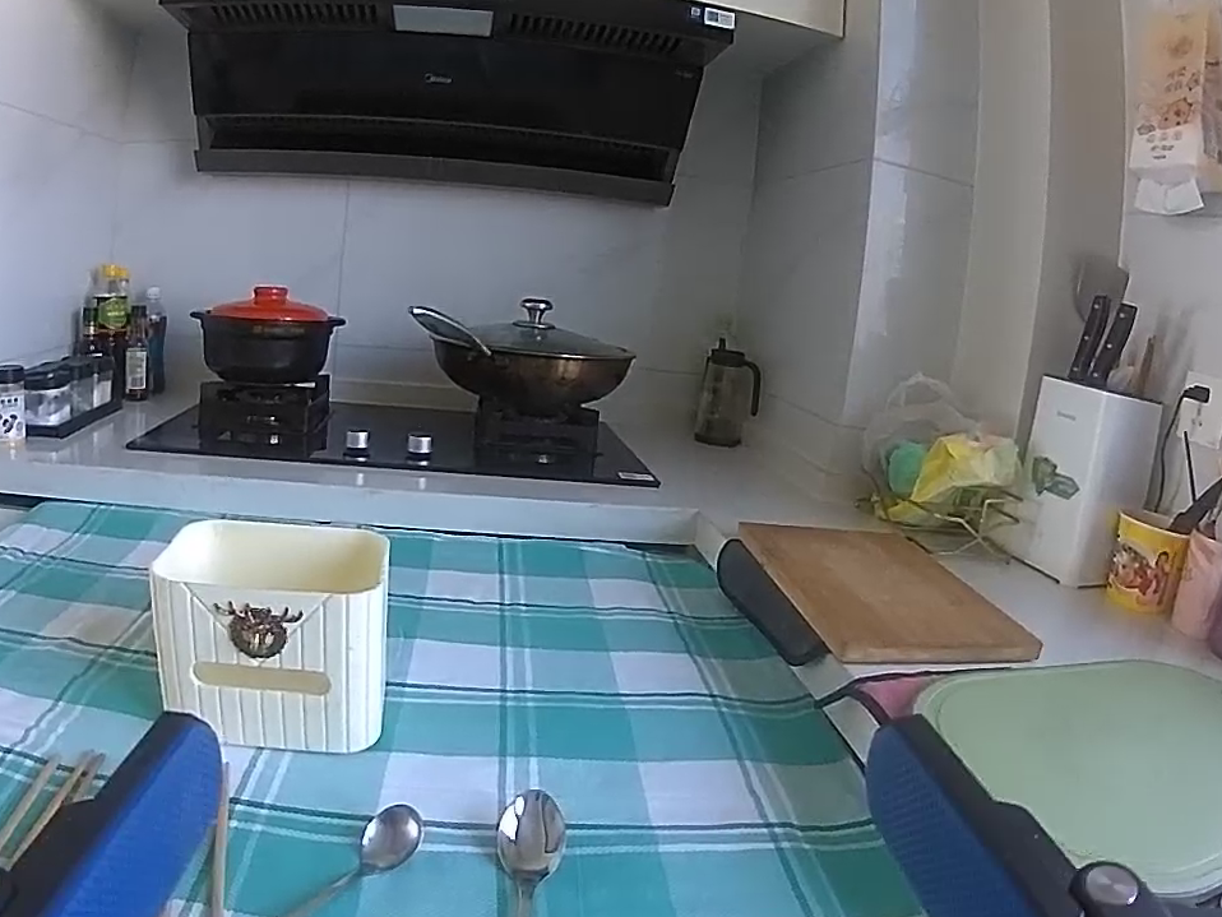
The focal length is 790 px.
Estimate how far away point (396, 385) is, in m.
1.495
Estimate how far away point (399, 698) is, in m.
0.600
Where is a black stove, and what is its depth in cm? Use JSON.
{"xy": [253, 422], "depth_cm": 113.3}
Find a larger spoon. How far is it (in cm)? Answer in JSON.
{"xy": [530, 825], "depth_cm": 43.7}
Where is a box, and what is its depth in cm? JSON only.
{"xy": [268, 617], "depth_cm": 47.9}
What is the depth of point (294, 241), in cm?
140.1
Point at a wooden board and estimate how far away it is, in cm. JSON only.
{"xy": [876, 594], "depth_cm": 69.3}
